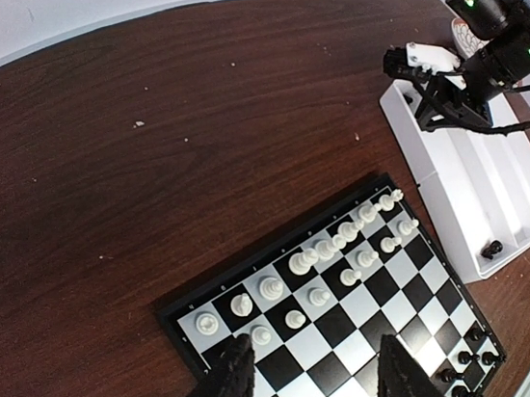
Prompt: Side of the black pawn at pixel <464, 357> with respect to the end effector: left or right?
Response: right

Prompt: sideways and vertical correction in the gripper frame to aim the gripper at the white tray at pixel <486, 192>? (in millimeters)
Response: right by 236 mm; down by 93 mm

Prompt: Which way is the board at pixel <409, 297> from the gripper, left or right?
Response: right

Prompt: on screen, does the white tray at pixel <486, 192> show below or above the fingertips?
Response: above

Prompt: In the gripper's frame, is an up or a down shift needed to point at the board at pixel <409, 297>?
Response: down

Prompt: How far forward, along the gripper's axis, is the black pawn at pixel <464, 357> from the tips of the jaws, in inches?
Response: 5.1 in

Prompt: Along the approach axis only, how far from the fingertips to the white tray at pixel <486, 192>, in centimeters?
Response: 30.7 cm

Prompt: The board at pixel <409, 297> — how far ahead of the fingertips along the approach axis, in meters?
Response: 0.171 m

